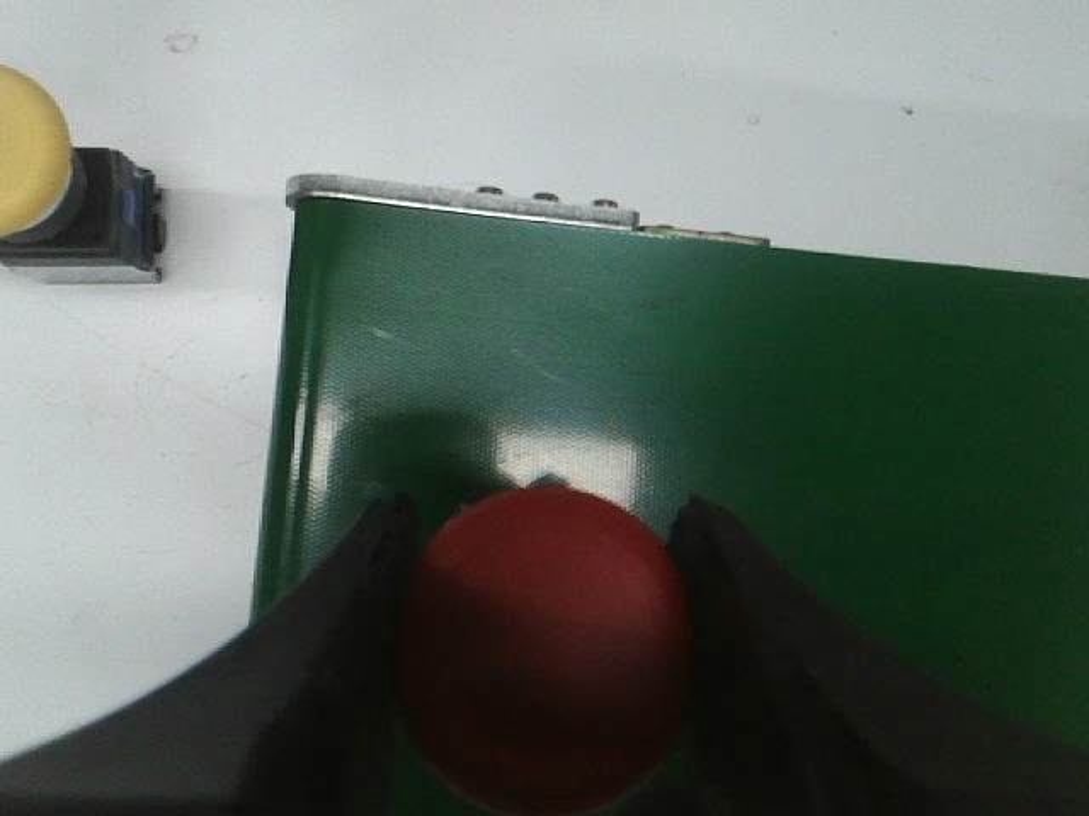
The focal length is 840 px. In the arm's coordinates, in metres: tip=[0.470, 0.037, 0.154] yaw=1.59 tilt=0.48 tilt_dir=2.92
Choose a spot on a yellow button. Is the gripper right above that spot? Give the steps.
Yellow button: at (36, 143)
Where the gripper would land: (543, 611)
Error right in the picture ≈ -0.100 m
Error up in the picture ≈ 0.084 m
Picture right, in the arm's axes = (cos(yaw), sin(yaw)) = (cos(1.59), sin(1.59)) = (-0.019, 1.000)
Picture up, in the arm's axes = (-sin(yaw), cos(yaw)) = (-1.000, -0.019)
Move = error right × picture right + error up × picture up = -0.100 × (-0.019, 1.000) + 0.084 × (-1.000, -0.019) = (-0.082, -0.102) m
Target = tip + move = (0.470, 0.037) + (-0.082, -0.102) = (0.388, -0.065) m
Distance to move = √((-0.082)² + (-0.102)²) = 0.131 m
Lined up (within 0.02 m)? 0.131 ≥ 0.02, so no
